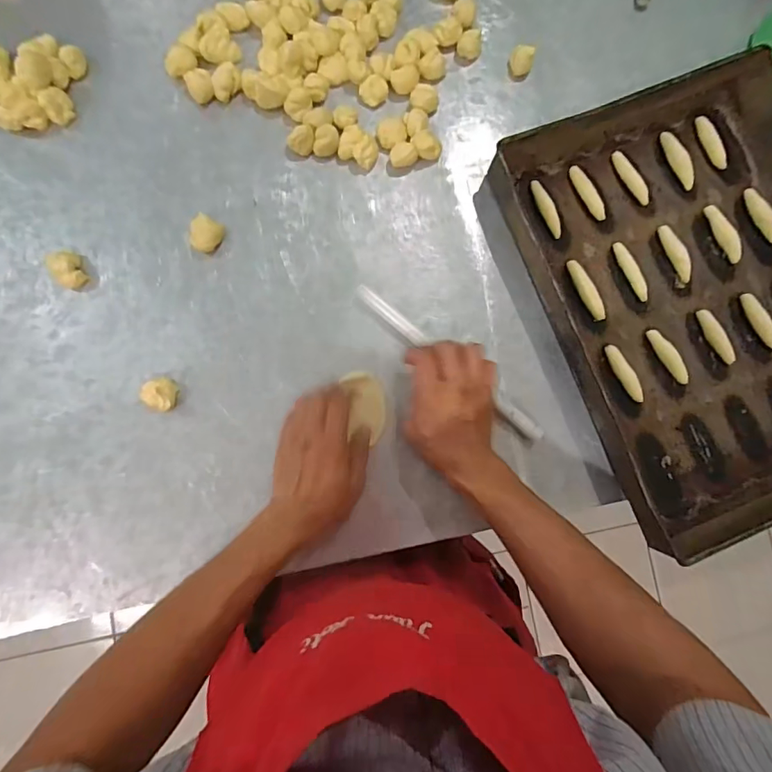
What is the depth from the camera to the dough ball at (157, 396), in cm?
52.9
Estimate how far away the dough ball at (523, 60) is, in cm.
58.4
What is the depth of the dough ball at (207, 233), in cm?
54.6
